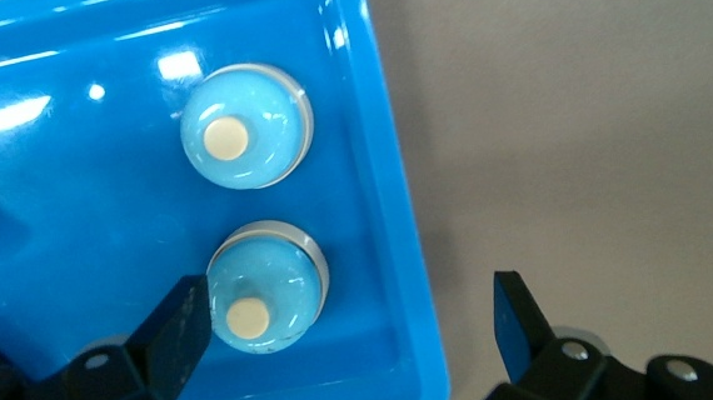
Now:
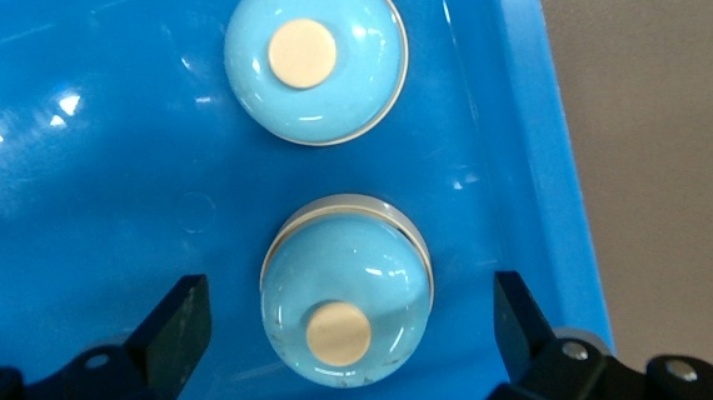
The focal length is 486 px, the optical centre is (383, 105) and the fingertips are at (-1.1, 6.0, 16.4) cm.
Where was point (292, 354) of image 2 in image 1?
[220, 329]
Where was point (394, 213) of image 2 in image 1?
[301, 235]
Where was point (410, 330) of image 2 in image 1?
[301, 317]
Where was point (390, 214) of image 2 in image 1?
[295, 236]
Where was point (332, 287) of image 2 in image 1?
[247, 287]
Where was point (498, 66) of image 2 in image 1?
[362, 139]
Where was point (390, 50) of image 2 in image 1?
[292, 124]
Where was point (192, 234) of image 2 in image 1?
[162, 243]
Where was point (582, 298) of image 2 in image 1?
[416, 305]
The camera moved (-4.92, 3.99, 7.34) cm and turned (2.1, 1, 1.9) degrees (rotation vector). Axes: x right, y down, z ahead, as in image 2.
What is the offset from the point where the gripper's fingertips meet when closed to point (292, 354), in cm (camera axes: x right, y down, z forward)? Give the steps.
In image 1: (220, 329)
Lens distortion: small
Corrected for the turn = (220, 329) rotated by (-2.1, -1, -1.9) degrees = (215, 358)
Shift in x = 215 - 292 = -77 px
Pixels from centre = 215 - 383 = -168 px
Depth = (focal length * move right - pixels from centre * move ahead) / shift = (486 * (-4.92) - (-168) * 7.34) / (-77) = (-2391.12 - (-1233.12)) / (-77) = -1158 / (-77) = 15.0 cm
Right of the camera = (x - centre x) * depth / focal length = (292 - 383) * 15.0 / 486 = -2.8 cm
Down from the camera = (y - centre y) * depth / focal length = (354 - 105) * 15.0 / 486 = 7.7 cm
Offset = (right, down, depth) - fingertips = (-2.8, 7.7, 15.0) - (-1.1, 6.0, 16.4) = (-1.7, 1.7, -1.4) cm
Between the fingers? maybe
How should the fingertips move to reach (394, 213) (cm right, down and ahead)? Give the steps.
In image 1: (301, 235)
Lens distortion: small
Corrected for the turn = (301, 235) rotated by (-2.1, -1, -1.9) degrees = (296, 258)
Shift in x = 296 - 394 = -98 px
Pixels from centre = 296 - 383 = -87 px
Depth = (focal length * move right - pixels from centre * move ahead) / shift = (486 * (-4.92) - (-87) * 7.34) / (-98) = (-2391.12 - (-638.58)) / (-98) = -1752.54 / (-98) = 17.9 cm
Right of the camera = (x - centre x) * depth / focal length = (394 - 383) * 17.9 / 486 = 0.4 cm
Down from the camera = (y - centre y) * depth / focal length = (213 - 105) * 17.9 / 486 = 4.0 cm
Offset = (right, down, depth) - fingertips = (0.4, 4.0, 17.9) - (-1.1, 6.0, 16.4) = (1.5, -2.0, 1.5) cm
Between the fingers? no
